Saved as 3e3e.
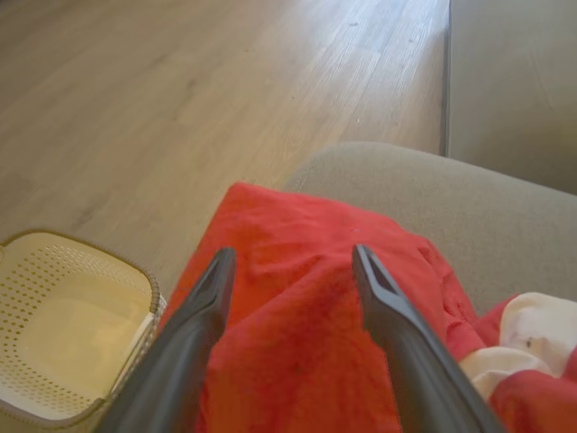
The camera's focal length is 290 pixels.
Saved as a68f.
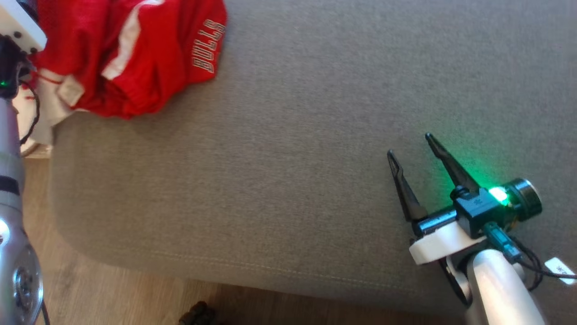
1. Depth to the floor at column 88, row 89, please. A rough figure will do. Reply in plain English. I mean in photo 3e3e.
The camera is separated from the floor at column 88, row 89 by 988 millimetres.
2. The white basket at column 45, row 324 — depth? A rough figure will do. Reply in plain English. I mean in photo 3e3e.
The camera is separated from the white basket at column 45, row 324 by 527 millimetres.
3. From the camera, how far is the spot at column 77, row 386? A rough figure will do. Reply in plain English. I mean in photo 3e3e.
The z-distance from the camera to the spot at column 77, row 386 is 462 millimetres.
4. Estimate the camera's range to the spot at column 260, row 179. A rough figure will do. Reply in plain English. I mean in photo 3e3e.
The distance from the camera to the spot at column 260, row 179 comes out to 784 millimetres.
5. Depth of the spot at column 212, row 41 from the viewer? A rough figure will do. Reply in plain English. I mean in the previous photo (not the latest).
The estimated depth of the spot at column 212, row 41 from the camera is 1152 millimetres.
